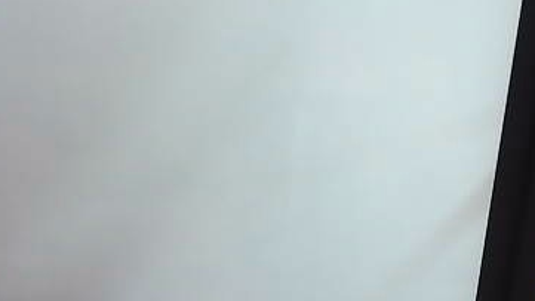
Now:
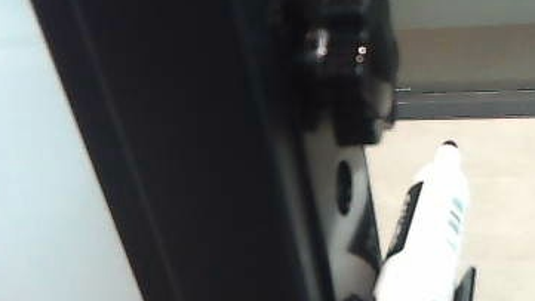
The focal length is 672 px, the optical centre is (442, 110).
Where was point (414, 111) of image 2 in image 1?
hidden
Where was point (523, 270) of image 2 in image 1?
hidden
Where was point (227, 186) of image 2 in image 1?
out of view
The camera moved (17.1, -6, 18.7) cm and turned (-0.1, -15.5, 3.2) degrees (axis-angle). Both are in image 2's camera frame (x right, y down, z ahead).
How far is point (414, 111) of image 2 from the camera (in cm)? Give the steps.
Same point in image 1: hidden, so can't triangulate
Estimated depth ~ 189.8 cm
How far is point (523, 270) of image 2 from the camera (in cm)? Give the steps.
Same point in image 1: hidden, so can't triangulate
Estimated depth ~ 136.7 cm
